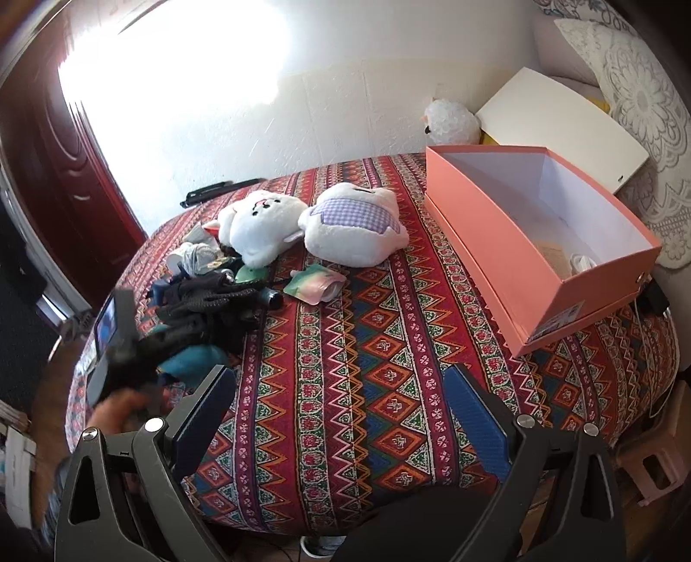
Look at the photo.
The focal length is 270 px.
(1) What depth would a depth sensor at the camera report for the spot at (242, 431)? In inches, please.
Solution: 10.8
(2) Distance to the spot at (211, 263) exceeds distance to the spot at (366, 477) by how much? In inches, please.
Solution: 9.2
(3) How far off is the spot at (242, 431) from the spot at (377, 408)? In inches, please.
Solution: 6.4
